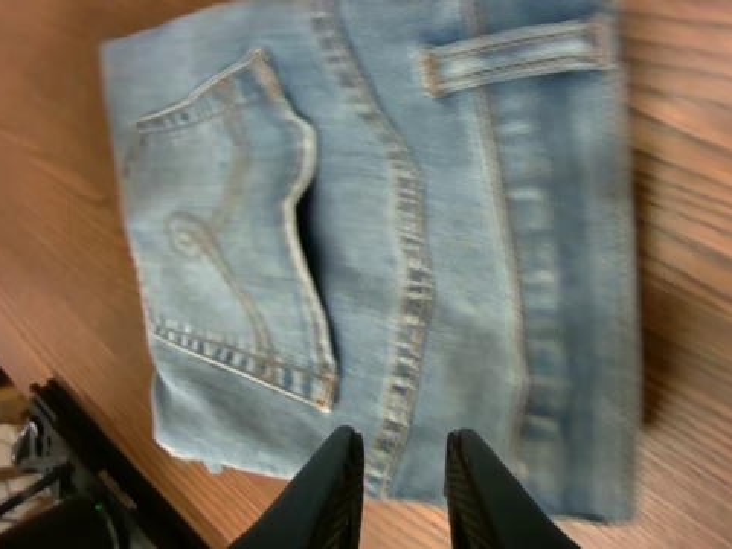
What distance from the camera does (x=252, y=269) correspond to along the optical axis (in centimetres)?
21.3

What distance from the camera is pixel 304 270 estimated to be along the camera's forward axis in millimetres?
196

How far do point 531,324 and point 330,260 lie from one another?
0.08m

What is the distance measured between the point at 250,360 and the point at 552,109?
6.34 inches

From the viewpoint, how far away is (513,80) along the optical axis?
0.13 metres

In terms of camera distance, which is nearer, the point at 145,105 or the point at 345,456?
the point at 345,456

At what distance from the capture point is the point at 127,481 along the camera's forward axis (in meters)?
0.41

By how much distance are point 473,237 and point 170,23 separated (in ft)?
0.50

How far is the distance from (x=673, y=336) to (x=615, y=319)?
0.128ft

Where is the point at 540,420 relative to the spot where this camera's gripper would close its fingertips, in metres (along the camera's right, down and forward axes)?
(0.050, 0.013, 0.061)

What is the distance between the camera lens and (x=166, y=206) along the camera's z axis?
240mm

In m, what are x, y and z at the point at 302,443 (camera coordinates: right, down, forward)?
(-0.026, 0.070, 0.207)

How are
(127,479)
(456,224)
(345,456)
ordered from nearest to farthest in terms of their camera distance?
(345,456), (456,224), (127,479)

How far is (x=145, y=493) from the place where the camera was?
1.316 feet

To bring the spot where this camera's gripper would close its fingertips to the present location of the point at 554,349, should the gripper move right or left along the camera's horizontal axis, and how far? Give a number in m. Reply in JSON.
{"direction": "right", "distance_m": 0.054}

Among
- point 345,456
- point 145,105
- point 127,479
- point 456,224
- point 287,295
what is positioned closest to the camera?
point 345,456

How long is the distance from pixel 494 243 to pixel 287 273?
0.283ft

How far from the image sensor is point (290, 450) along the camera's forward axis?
0.686 ft

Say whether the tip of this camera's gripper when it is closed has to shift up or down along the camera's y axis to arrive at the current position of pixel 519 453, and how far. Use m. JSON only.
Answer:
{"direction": "down", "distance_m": 0.024}

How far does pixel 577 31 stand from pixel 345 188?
0.294 feet

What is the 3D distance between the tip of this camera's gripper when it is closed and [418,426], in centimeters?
8.7

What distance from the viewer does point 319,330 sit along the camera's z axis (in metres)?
0.20

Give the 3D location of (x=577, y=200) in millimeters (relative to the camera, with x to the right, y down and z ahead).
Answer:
(62, -22, 141)

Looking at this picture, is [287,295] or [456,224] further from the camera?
[287,295]

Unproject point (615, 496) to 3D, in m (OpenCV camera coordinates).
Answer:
(0.076, 0.068, 0.145)

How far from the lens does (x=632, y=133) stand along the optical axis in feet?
0.54

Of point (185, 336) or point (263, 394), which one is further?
point (185, 336)
